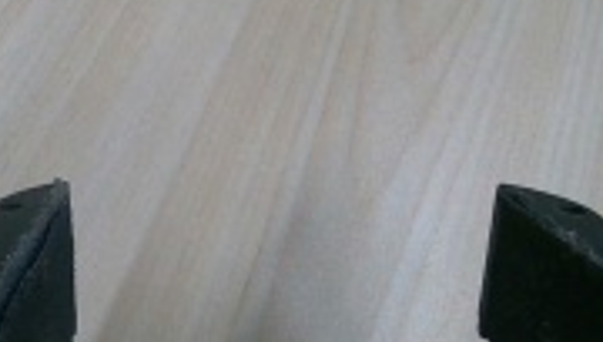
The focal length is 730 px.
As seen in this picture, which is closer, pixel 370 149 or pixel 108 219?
pixel 108 219

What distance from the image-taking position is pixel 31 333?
0.254ft

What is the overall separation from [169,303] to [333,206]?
3.9 cm

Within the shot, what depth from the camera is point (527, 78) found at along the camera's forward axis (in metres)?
0.177

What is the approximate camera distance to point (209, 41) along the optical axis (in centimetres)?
15.4

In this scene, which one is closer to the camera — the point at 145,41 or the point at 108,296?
the point at 108,296

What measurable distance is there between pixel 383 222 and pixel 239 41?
4.9 centimetres

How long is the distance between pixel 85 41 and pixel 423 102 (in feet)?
0.243

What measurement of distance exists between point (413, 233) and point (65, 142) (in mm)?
72

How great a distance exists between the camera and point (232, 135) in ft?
0.483

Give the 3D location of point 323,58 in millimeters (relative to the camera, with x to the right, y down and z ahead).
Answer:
(4, -24, 162)

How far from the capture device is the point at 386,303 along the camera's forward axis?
0.143 meters

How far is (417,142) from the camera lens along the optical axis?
0.525ft

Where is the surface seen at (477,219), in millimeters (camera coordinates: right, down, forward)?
(36, 10, 157)

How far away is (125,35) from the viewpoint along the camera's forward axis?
149 mm

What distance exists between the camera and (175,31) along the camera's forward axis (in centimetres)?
15.3

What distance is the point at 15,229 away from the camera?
0.081m

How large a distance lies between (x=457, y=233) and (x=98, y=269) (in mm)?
73

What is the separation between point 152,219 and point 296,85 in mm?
44

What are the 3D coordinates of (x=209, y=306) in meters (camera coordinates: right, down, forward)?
(-0.017, 0.025, 0.132)

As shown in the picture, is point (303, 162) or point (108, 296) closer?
point (108, 296)
